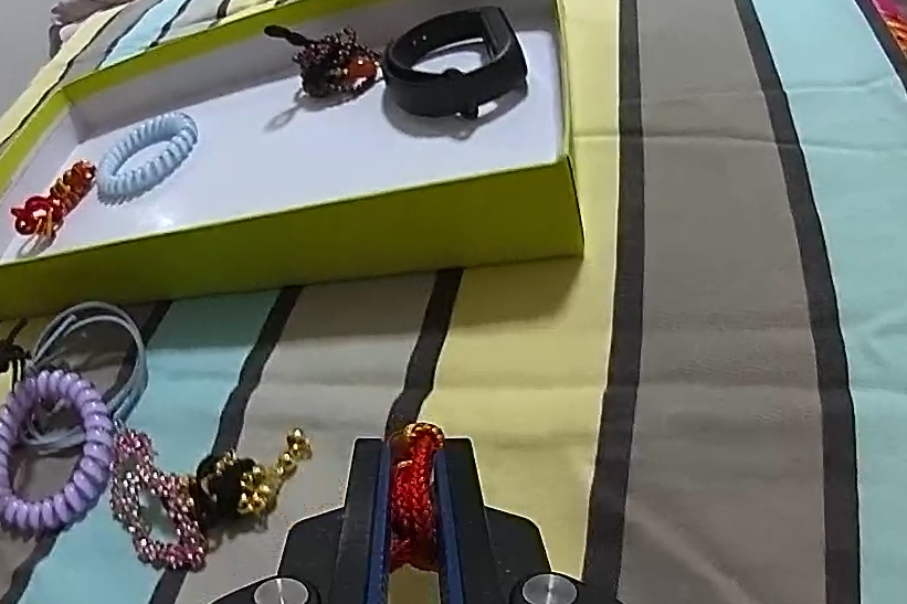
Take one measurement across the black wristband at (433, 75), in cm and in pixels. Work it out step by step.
Real size ~ 5.3 cm
Opposite edges: (387, 94), (519, 41)
Size in pixels = sqrt((519 - 387)**2 + (94 - 41)**2) = 142 px
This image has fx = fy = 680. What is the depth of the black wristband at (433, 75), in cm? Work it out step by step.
Depth = focal length * real size / size in pixels = 680 * 5.3 / 142 = 25.4 cm
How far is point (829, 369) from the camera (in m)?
0.135
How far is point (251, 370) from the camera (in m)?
0.197
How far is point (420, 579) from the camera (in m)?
0.139
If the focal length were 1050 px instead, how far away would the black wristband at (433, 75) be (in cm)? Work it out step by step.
Depth = focal length * real size / size in pixels = 1050 * 5.3 / 142 = 39.2 cm
